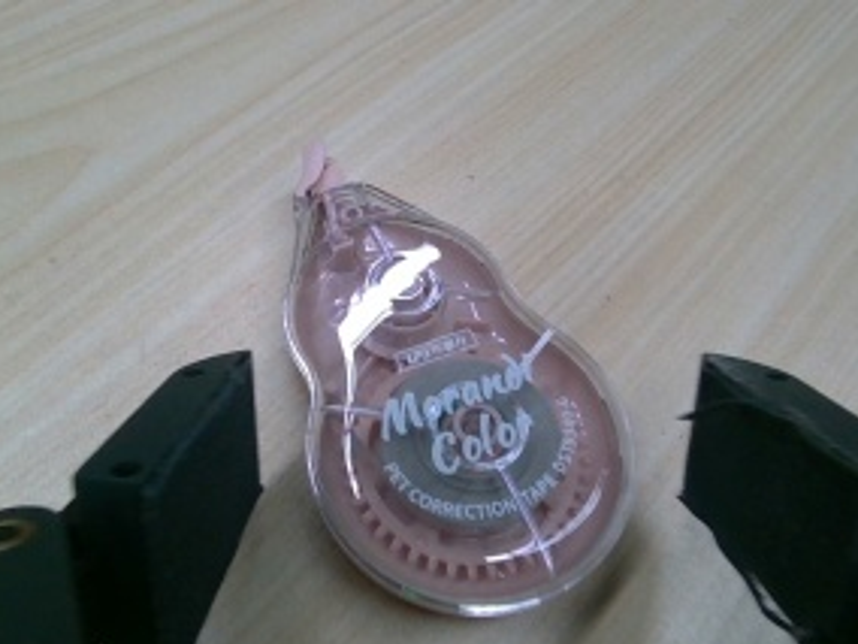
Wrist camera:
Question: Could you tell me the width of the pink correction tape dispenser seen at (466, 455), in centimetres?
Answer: 4.8 centimetres

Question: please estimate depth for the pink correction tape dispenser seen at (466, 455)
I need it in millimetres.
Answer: 100 millimetres

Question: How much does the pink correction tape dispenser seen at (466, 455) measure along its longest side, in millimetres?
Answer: 71 millimetres

